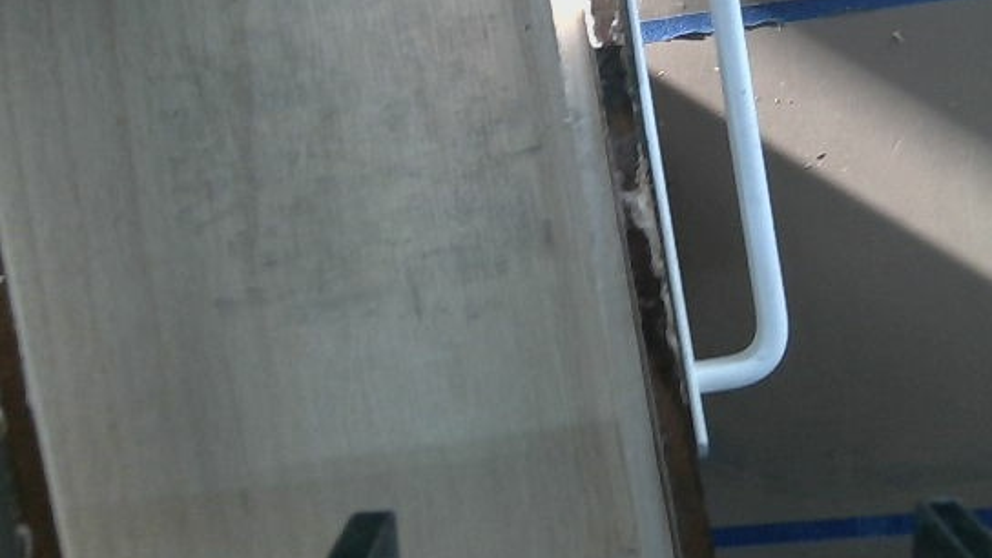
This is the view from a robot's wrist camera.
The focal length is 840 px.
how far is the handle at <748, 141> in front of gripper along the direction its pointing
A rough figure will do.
11 centimetres
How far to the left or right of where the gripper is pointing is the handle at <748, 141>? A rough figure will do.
4 centimetres right
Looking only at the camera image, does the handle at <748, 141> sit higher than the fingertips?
yes
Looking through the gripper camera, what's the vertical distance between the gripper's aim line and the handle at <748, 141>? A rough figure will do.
7 centimetres up
